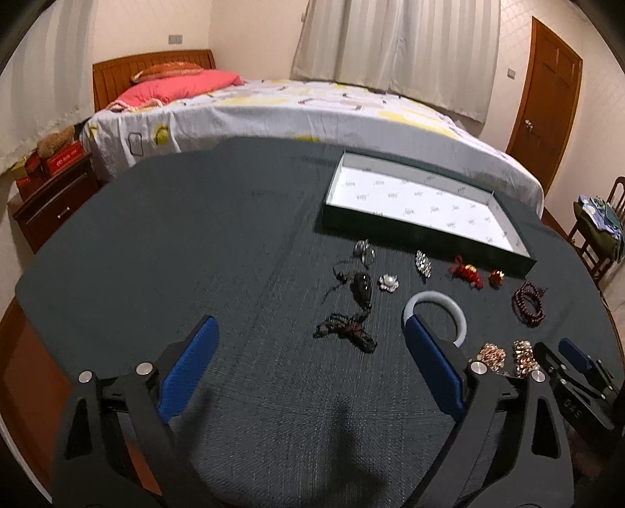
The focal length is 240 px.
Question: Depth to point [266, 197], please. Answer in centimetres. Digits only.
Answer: 33.7

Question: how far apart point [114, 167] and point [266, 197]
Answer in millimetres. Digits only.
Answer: 1017

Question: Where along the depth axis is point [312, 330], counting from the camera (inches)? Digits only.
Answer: 7.7

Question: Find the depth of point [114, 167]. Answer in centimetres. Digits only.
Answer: 78.3

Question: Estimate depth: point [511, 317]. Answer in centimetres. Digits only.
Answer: 20.9

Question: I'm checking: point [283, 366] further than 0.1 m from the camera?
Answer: yes

